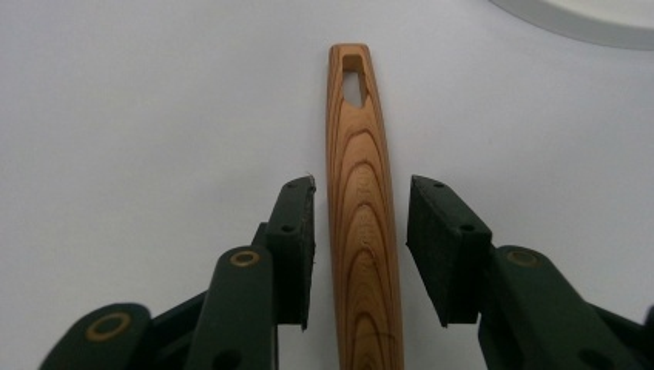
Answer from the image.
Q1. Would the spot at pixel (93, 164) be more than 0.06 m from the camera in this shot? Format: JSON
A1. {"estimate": true}

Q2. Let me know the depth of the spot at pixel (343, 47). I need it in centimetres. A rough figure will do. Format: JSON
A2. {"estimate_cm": 13}

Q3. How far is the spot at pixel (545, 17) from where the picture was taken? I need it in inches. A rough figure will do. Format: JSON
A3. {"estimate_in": 5}

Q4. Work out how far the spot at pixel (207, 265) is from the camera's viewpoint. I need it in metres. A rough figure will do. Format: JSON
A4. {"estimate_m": 0.13}

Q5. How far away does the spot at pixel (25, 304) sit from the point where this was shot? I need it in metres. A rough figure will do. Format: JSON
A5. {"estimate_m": 0.13}

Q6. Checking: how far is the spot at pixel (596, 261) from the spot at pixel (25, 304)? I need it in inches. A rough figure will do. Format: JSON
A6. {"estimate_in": 9}

